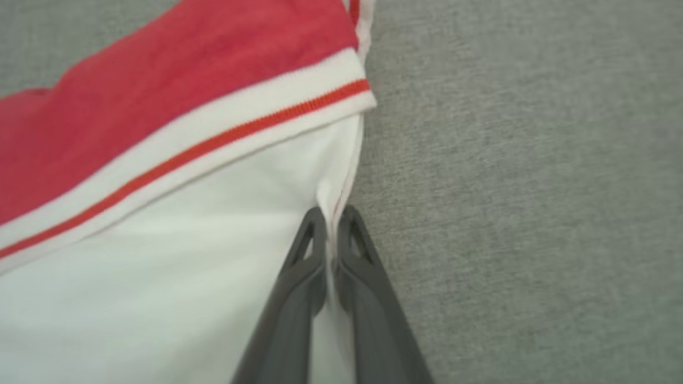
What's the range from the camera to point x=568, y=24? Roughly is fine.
Estimated at 12 cm.
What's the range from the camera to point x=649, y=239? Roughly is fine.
Estimated at 11 cm.
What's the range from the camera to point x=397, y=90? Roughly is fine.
Estimated at 12 cm.
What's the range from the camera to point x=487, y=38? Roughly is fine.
Estimated at 12 cm.
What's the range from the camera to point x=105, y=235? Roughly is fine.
Estimated at 10 cm.
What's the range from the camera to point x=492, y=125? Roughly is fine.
Estimated at 11 cm.
